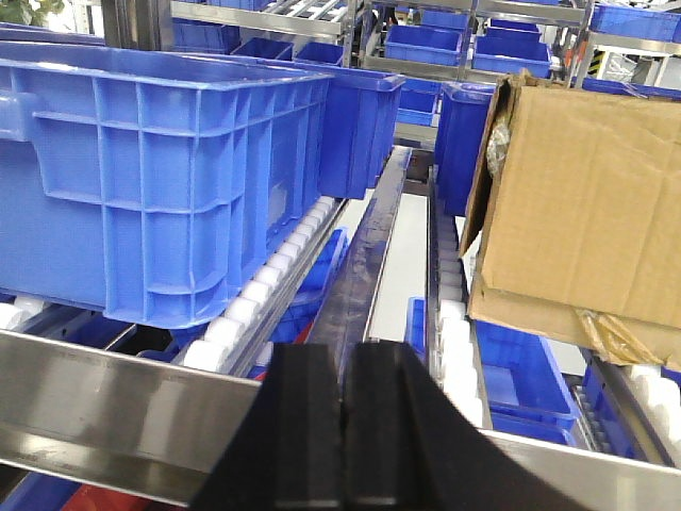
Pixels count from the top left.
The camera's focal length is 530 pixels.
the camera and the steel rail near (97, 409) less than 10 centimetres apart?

nope

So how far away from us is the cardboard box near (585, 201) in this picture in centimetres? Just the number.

40.1

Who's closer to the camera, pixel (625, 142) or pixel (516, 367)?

pixel (625, 142)

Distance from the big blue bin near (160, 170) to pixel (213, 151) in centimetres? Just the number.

3.7

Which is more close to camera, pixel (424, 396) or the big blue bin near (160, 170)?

pixel (424, 396)

